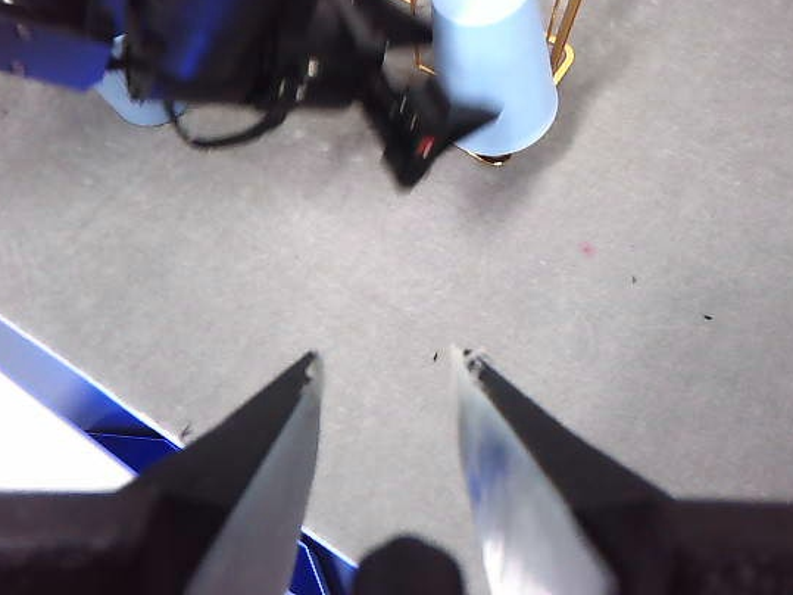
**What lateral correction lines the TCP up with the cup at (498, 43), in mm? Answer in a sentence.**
The off-center distance of the cup at (498, 43) from the gripper centerline is 54mm to the right.

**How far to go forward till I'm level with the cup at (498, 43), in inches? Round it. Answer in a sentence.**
The forward distance from the fingertips along the approach axis to the cup at (498, 43) is 11in.

